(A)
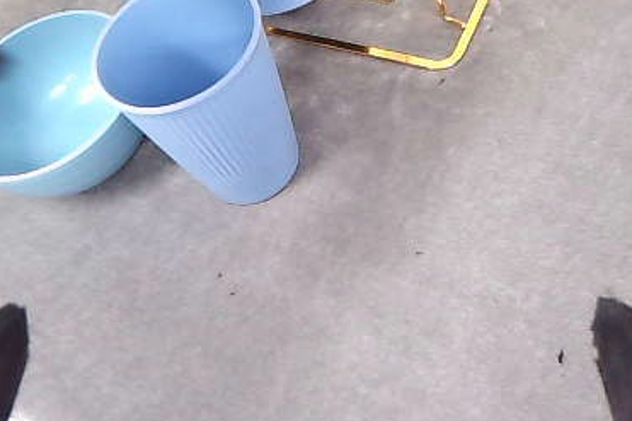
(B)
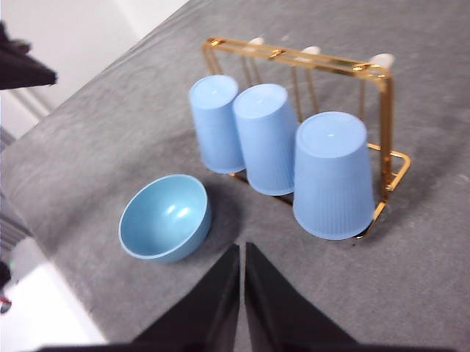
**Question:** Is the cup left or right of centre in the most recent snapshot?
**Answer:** Right.

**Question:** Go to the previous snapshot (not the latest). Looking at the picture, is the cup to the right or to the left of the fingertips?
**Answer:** Left.

